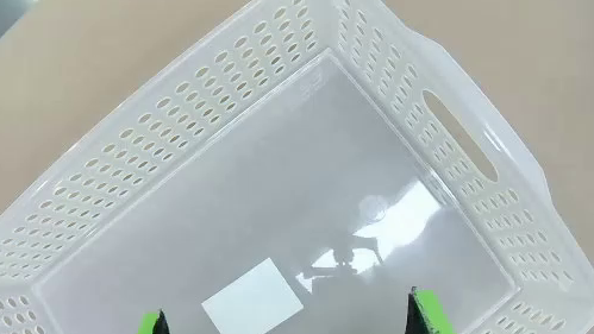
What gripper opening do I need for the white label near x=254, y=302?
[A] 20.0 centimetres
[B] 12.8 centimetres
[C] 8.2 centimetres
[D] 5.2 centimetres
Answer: D
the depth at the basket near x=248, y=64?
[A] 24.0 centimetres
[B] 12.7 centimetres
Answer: A
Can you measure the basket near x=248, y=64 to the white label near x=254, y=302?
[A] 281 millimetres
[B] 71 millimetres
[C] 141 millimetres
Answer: C
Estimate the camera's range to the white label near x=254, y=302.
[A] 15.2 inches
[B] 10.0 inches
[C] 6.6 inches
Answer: B
